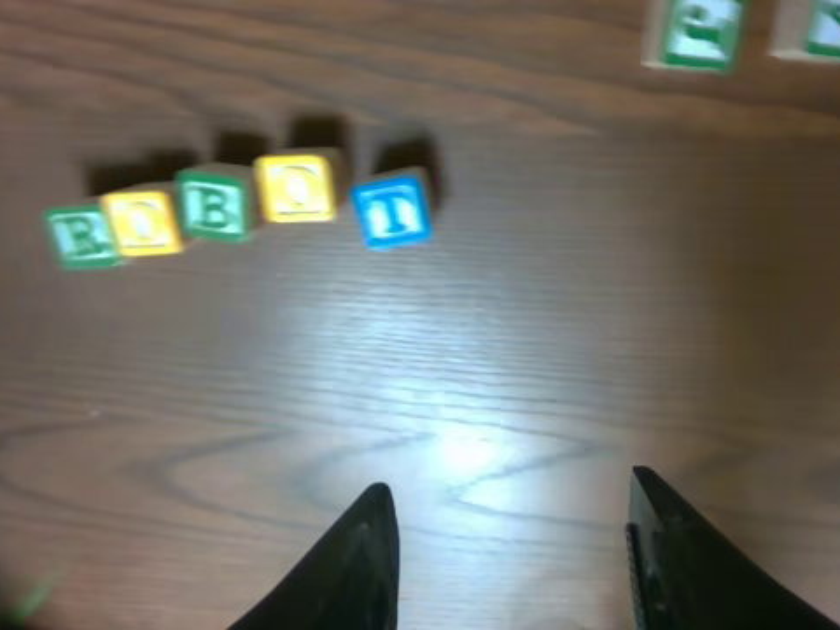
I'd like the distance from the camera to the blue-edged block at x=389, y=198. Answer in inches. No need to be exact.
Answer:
10 in
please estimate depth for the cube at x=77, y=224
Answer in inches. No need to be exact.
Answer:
11 in
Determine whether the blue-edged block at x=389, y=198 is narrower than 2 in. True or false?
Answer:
True
